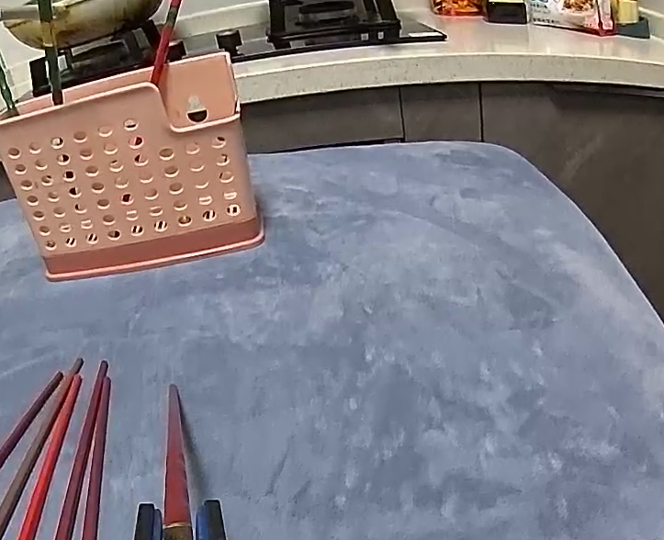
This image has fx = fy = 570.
[request] Depth to the surface at 190,240, please.
[reply] 0.431 metres
[request] How far does the surface at 288,335 sit from the surface at 456,213?
[reply] 0.200 metres
[request] Quick one: depth of the surface at 288,335?
[reply] 0.342 metres
[request] is the surface at 378,372 more distant from the lens than the surface at 65,329
[reply] no
